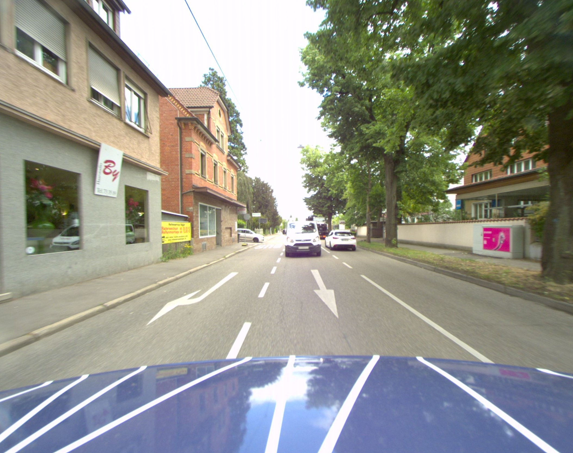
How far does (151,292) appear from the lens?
6.64m

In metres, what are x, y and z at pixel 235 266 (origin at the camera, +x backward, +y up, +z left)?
(-11.39, -1.84, 2.32)

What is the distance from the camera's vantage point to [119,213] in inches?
331

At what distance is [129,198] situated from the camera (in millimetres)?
10545

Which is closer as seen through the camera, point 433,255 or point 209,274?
point 209,274

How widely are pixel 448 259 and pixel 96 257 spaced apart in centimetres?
1395

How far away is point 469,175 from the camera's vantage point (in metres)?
27.0

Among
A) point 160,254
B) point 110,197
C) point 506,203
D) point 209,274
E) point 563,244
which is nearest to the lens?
point 563,244

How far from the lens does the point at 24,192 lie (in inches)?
234

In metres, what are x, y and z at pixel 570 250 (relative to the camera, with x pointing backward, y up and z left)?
(-5.13, -0.52, -6.06)

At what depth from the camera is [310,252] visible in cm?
1330

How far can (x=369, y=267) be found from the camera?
1046 cm

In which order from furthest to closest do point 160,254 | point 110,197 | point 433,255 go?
point 433,255, point 160,254, point 110,197

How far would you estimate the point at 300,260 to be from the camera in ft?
41.0

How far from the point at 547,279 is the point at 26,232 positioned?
1206cm

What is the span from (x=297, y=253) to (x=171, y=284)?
21.7ft

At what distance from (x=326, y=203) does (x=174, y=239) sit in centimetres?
3345

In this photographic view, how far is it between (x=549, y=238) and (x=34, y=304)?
1157 cm

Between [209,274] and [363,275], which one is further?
[209,274]

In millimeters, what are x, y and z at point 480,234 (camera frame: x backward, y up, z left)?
(-12683, -421, -10114)

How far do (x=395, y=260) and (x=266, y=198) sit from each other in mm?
43952

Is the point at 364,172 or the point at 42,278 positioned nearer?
the point at 42,278

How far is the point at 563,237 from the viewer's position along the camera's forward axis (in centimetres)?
527
